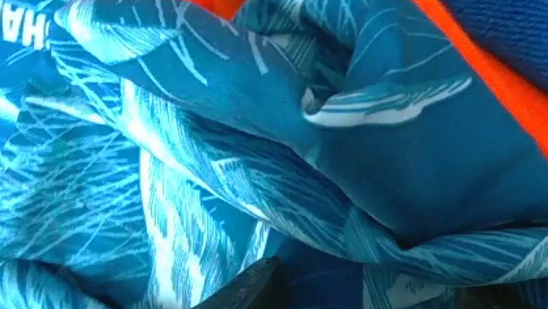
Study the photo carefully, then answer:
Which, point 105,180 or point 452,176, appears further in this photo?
point 105,180

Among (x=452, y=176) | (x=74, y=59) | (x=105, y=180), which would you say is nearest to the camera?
(x=452, y=176)

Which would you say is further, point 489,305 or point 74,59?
point 74,59

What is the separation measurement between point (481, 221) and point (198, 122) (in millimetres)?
57

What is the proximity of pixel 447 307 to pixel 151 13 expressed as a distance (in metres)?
0.081

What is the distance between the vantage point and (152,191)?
0.152 metres

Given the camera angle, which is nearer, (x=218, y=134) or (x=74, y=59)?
(x=218, y=134)

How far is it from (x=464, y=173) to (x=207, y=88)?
0.048 metres

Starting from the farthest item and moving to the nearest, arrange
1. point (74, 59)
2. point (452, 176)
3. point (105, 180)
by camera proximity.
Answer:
1. point (105, 180)
2. point (74, 59)
3. point (452, 176)

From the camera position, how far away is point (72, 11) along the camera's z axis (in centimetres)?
11.9

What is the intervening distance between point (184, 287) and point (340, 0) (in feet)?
0.266

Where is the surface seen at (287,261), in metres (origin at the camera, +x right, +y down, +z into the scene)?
(0.003, 0.024, 0.128)

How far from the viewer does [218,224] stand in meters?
0.141

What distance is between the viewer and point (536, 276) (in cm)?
9.7

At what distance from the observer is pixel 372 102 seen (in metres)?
0.097

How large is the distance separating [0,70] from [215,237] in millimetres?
73

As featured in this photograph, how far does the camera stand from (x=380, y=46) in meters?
0.101

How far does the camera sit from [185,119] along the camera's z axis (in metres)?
0.115

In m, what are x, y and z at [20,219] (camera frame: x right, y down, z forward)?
(-0.065, 0.018, 0.162)

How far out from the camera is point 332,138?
0.322 feet

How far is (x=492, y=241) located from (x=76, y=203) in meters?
0.109

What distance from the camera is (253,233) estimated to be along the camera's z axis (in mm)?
135

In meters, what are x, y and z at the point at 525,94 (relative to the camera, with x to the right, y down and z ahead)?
(0.051, -0.012, 0.110)
